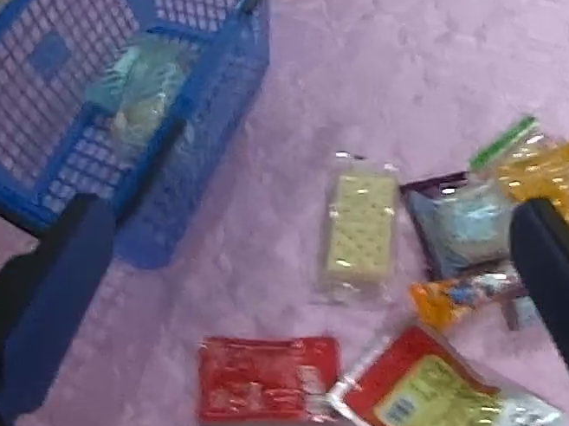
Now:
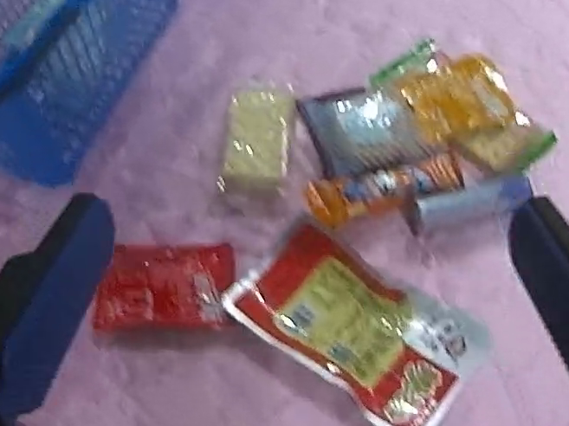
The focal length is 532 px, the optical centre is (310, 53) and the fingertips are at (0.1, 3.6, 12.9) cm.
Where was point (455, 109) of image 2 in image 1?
[556, 201]
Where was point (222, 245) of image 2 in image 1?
[325, 338]
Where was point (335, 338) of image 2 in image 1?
out of view
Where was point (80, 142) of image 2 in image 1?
[174, 221]
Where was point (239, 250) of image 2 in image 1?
[342, 343]
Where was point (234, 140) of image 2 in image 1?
[339, 231]
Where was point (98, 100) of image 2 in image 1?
[192, 174]
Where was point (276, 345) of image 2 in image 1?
out of view
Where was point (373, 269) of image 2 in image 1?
[470, 364]
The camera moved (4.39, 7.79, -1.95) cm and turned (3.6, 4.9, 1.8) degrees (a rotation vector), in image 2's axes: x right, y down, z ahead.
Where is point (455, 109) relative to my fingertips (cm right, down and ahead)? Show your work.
Match in image 1: (556, 201)
Lens distortion: too large to triangulate
Estimated depth ≈ 35.1 cm
Right of the camera ≈ 9.9 cm
Down from the camera ≈ 3.8 cm
From the fingertips = (right, down, depth) - fingertips = (9.9, 3.8, 35.1) - (0.1, 3.6, 12.9) = (9.8, 0.2, 22.2) cm
Would closing now pinch that exact spot? no
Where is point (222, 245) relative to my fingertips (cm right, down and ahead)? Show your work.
Match in image 1: (325, 338)
Lens distortion: too large to triangulate
Estimated depth ≈ 30.2 cm
Right of the camera ≈ -5.3 cm
Down from the camera ≈ 11.5 cm
From the fingertips = (right, down, depth) - fingertips = (-5.3, 11.5, 30.2) - (0.1, 3.6, 12.9) = (-5.4, 7.9, 17.3) cm
Would closing now pinch that exact spot? no
